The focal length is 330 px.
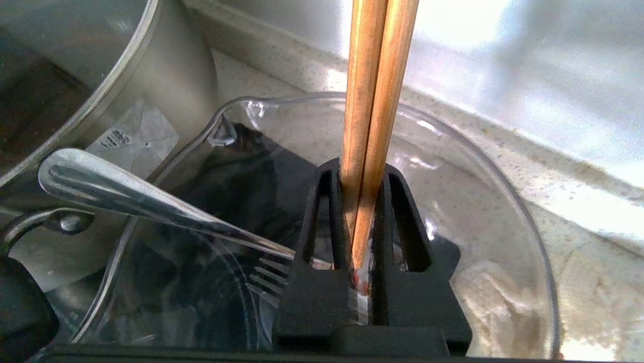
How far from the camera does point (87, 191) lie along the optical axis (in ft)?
0.425

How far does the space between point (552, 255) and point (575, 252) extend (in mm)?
15

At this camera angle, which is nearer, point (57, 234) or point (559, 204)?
point (57, 234)

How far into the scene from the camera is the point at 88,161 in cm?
12.8

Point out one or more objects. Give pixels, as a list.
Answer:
- chopsticks (375, 101)
- metal pot (100, 76)
- glass jug (453, 226)

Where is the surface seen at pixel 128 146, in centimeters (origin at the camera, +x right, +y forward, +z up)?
(-10.0, 16.3, 1.9)

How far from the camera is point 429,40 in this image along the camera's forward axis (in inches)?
7.89

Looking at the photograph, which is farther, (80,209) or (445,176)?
(445,176)

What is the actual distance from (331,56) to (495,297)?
0.203 m

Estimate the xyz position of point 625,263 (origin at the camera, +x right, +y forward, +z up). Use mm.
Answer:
(185, 202, -49)

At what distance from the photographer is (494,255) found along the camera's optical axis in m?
0.211

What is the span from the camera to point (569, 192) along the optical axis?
8.18 inches

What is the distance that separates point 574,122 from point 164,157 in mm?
237

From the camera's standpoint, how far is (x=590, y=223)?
21.1cm

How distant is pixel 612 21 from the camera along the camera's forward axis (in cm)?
14.9

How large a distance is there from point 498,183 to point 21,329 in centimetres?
24.7

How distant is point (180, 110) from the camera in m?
0.191
